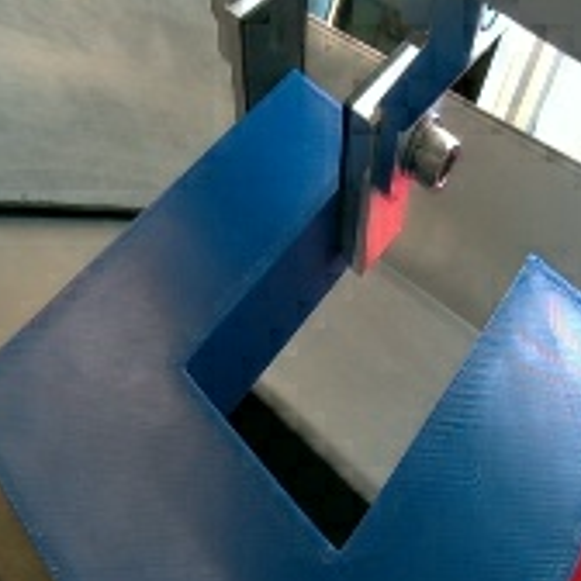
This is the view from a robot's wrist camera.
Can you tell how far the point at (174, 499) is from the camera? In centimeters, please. 13.8 cm or so.
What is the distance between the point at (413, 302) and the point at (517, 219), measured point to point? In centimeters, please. approx 11.8 cm
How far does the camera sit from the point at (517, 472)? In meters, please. Its depth is about 0.139 m.
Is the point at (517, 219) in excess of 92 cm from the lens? nope
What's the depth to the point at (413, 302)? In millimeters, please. 500 mm, roughly.
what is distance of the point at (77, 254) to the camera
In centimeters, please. I'd estimate 28.4 cm.
